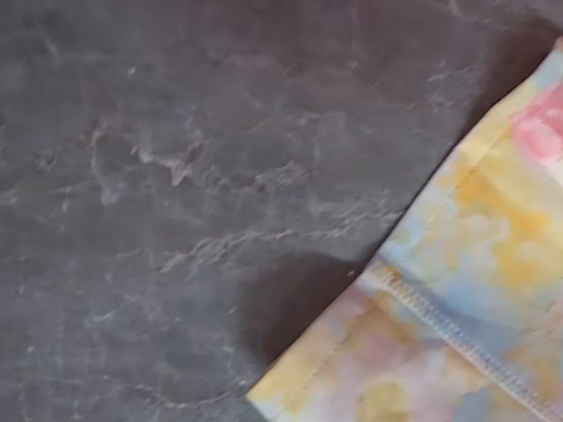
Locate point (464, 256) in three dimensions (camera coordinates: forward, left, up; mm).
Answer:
(235, -81, -19)

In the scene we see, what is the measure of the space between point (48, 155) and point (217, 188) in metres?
0.061

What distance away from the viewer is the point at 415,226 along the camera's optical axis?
0.772 ft

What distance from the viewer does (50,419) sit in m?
0.221

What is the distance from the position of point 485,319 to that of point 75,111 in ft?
0.592

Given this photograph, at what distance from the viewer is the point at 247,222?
0.233 metres

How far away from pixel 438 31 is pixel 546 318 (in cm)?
13.0

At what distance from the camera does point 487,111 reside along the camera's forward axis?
244 millimetres

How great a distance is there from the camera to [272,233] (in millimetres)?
233

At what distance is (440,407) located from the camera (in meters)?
0.205

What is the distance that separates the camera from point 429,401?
0.671ft

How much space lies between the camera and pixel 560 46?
0.233 meters

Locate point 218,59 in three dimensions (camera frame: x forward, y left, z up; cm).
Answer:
(23.8, 2.2, 5.7)

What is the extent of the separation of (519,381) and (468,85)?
0.408 feet

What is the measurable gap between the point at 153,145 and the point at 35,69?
0.159ft

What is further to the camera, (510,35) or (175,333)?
(510,35)

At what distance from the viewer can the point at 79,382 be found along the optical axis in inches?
8.79

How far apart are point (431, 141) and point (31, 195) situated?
0.518ft

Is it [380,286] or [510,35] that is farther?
[510,35]

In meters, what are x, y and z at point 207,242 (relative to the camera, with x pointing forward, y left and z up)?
(0.231, 0.026, -0.012)
